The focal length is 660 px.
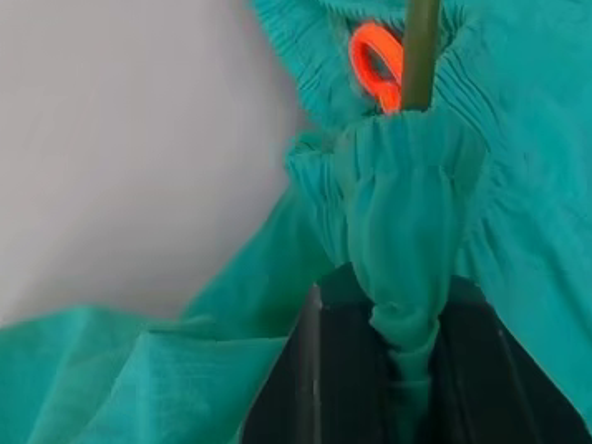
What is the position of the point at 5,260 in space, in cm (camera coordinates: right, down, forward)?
(-10.8, 1.5, 24.4)

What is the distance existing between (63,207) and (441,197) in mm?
200

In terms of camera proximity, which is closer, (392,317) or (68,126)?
(392,317)

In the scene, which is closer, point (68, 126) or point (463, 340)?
point (463, 340)

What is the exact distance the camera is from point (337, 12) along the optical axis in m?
0.20

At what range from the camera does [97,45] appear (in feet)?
0.85

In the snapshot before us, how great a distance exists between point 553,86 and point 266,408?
199 mm

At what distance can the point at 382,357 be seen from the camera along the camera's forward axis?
68mm

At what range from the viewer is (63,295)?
236mm

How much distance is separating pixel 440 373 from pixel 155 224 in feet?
0.60

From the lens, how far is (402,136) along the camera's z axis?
73 millimetres

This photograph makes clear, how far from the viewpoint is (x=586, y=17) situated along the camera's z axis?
0.764 ft

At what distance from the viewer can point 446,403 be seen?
64 millimetres

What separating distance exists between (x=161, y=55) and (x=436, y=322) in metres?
0.21

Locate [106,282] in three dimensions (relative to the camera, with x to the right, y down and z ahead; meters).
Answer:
(-0.068, 0.022, 0.234)

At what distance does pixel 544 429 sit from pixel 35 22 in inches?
10.22

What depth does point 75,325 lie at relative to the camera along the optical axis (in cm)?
19.1

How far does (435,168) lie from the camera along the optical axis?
74 millimetres

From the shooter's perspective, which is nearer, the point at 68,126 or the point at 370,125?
the point at 370,125

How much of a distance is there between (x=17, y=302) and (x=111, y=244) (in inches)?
1.59

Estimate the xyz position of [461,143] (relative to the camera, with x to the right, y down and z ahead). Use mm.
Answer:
(19, -9, 75)
